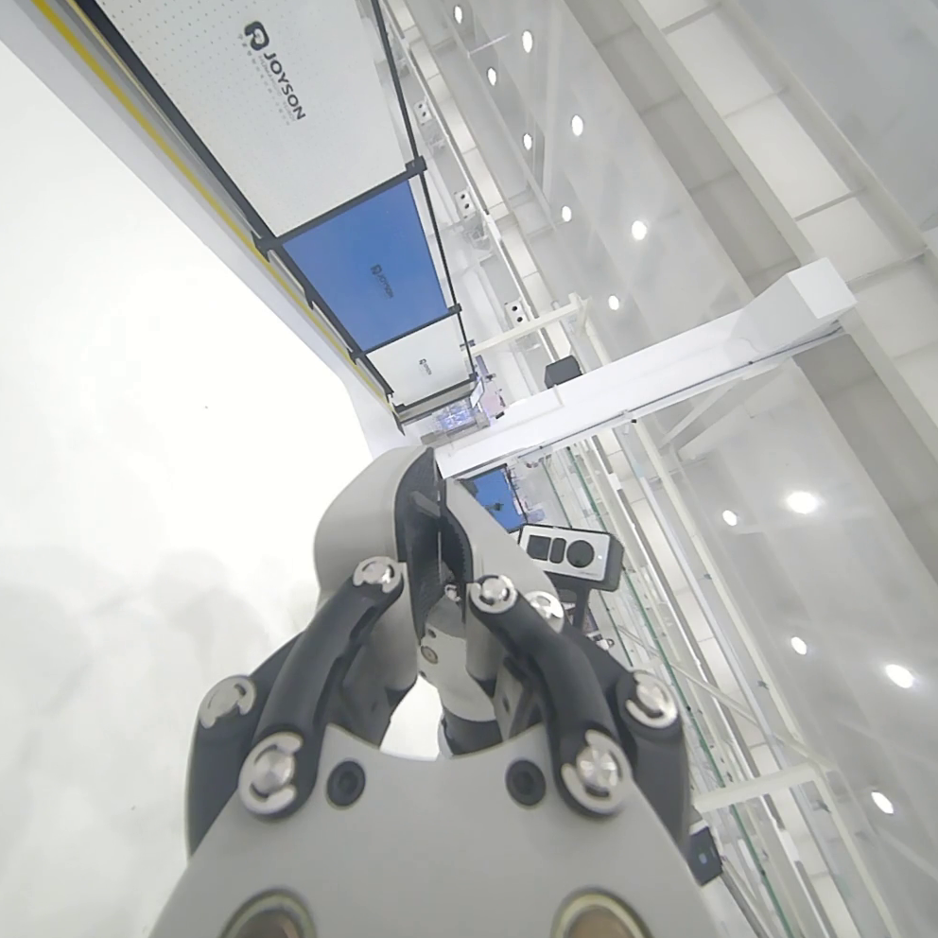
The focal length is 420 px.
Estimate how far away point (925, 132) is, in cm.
225.1
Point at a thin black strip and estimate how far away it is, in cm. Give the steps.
Position in the image: (416, 165)
Opposite edges: (259, 248), (425, 162)
Size in pixels = √((425 − 259)² + (248 − 162)²) = 187 px
Actual size ≈ 81.9 cm
Distance from the camera = focal length × actual size ÷ size in pixels = 420 × 81.9 ÷ 187 = 183.9 cm
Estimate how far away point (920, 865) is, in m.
3.241
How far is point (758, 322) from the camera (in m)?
2.752
